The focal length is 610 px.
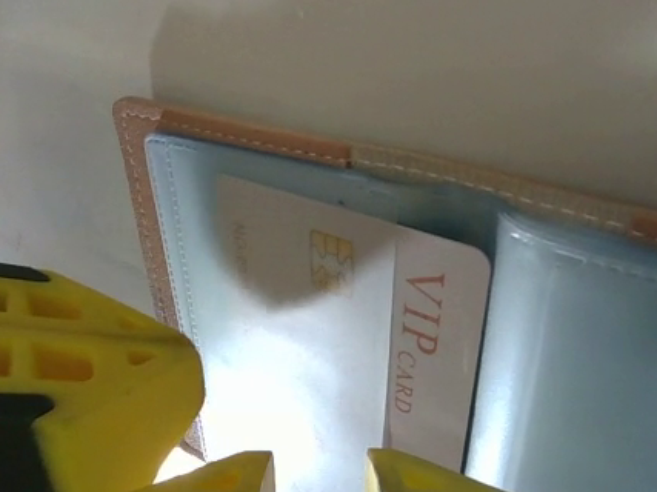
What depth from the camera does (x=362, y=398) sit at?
0.115m

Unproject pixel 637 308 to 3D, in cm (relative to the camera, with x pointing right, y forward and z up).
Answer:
(3.9, 7.7, -0.8)

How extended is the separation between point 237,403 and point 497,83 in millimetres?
95

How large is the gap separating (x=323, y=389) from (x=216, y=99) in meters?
0.061

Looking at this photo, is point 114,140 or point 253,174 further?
point 114,140

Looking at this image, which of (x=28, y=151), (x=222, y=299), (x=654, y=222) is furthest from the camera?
(x=28, y=151)

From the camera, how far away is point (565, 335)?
83mm

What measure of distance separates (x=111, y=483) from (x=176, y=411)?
0.063 feet

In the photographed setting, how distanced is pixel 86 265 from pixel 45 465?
9.5cm

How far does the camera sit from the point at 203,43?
11.2 centimetres

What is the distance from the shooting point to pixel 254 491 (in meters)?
0.075

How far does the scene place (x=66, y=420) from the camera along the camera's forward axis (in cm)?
9.0

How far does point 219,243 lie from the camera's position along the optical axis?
122 mm

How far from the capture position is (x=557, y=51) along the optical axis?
78 mm

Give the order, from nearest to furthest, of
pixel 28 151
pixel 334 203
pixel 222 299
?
pixel 334 203, pixel 222 299, pixel 28 151

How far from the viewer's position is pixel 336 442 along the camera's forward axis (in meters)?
0.125

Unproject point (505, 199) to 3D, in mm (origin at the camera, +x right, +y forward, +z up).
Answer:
(25, 87, 7)

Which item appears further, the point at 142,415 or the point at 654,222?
the point at 142,415

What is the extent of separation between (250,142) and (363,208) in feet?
0.093

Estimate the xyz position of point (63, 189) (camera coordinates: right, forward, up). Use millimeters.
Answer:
(-73, 165, 15)

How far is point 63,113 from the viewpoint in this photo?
0.490ft

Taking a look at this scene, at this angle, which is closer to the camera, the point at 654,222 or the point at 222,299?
the point at 654,222

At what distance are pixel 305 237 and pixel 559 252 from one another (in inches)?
1.71
